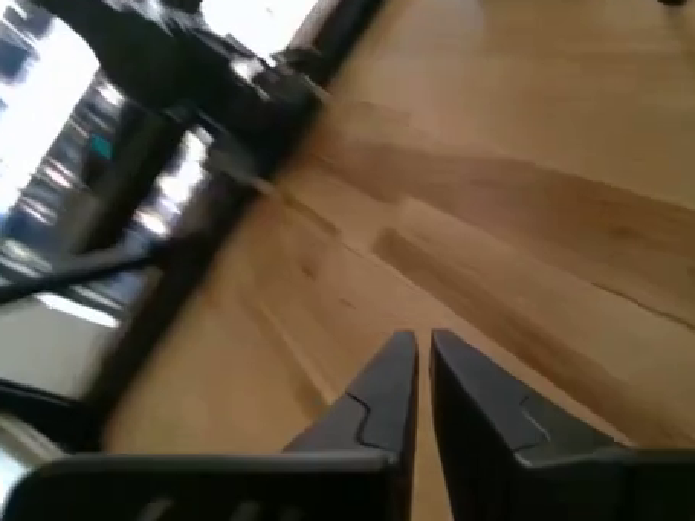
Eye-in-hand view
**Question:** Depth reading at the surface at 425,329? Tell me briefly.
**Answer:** That's 0.265 meters.

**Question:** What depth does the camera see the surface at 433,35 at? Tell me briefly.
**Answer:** 0.408 meters from the camera.

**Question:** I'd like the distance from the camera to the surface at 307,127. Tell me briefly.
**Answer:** 0.509 meters or so.

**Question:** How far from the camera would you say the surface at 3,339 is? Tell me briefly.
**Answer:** About 0.550 meters.

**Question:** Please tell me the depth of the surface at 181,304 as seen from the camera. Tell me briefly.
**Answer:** About 0.535 meters from the camera.

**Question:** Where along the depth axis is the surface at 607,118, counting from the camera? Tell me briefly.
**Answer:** About 0.238 meters from the camera.

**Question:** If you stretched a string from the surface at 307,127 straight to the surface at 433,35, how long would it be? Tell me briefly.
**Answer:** approx 0.158 meters

